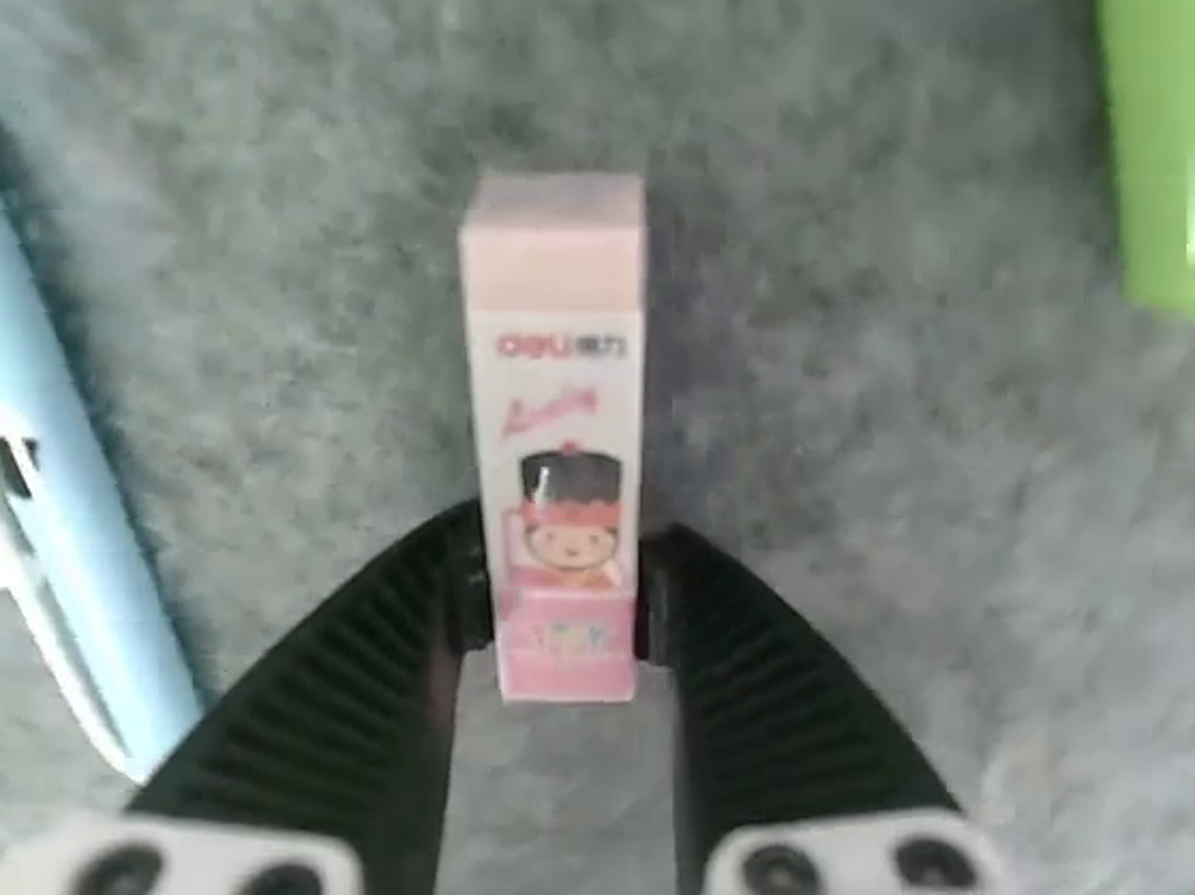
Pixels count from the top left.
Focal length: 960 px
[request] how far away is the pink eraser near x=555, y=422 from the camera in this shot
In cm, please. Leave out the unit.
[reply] 9.4
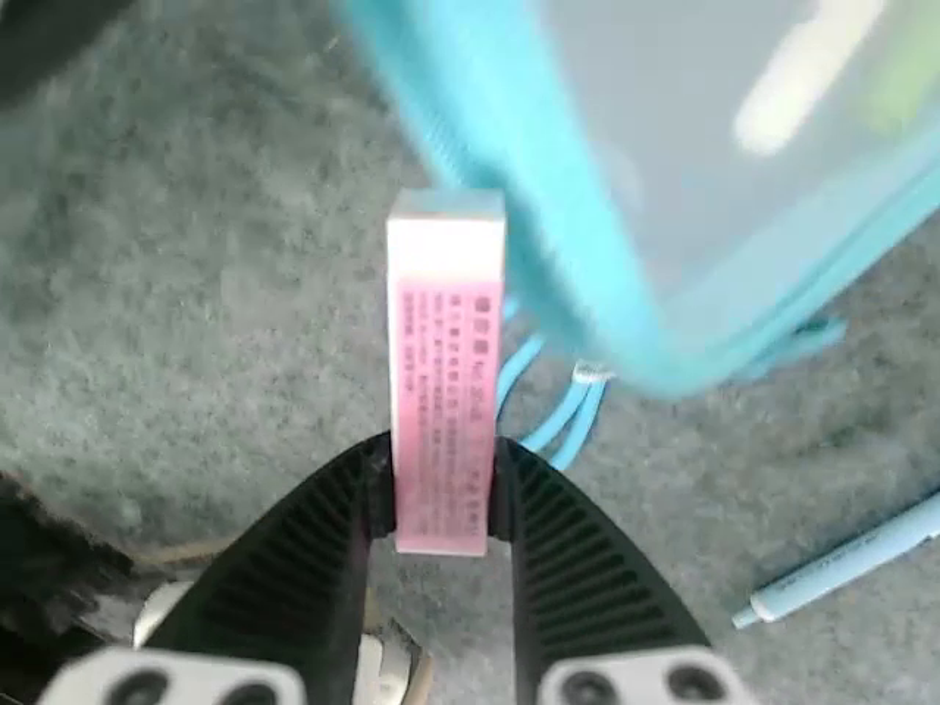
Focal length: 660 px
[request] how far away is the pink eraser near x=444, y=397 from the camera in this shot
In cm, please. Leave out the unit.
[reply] 11.4
